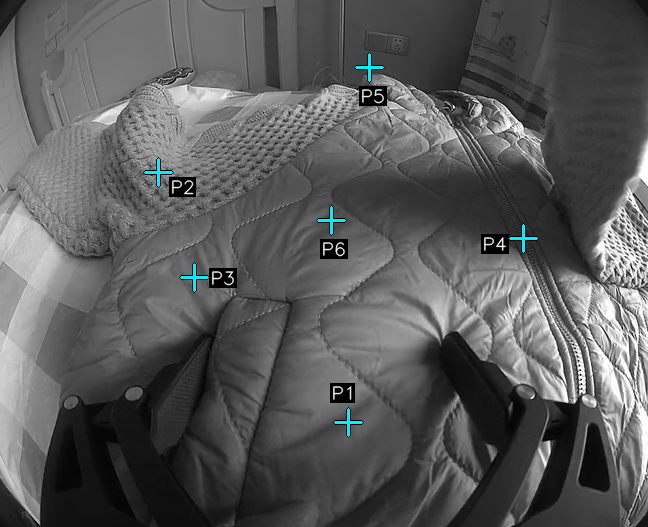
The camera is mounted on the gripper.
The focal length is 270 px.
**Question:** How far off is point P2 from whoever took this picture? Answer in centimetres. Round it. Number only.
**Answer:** 16

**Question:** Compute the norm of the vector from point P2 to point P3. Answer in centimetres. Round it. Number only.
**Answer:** 11

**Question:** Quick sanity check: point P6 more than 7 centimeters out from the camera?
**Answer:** Yes.

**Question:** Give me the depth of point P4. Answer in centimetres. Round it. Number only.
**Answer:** 15

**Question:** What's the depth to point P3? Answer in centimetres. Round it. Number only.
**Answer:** 12

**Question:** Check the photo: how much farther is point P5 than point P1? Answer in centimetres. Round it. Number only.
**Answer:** 78

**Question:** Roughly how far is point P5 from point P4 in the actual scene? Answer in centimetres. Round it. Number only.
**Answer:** 105

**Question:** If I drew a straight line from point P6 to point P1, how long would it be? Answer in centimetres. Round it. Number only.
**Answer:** 11

